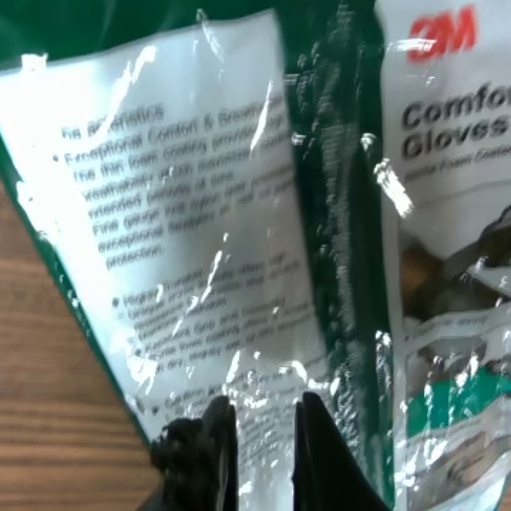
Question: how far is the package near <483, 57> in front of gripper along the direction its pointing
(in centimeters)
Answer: 4 centimeters.

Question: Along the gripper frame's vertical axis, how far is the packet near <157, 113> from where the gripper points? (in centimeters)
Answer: Up by 6 centimeters.

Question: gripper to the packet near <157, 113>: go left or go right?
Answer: Left.

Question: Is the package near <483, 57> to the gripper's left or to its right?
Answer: Right.

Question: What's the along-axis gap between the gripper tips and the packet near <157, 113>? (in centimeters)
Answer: 2 centimeters.

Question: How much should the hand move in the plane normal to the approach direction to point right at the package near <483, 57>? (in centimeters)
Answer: Right by 5 centimeters, up by 7 centimeters.

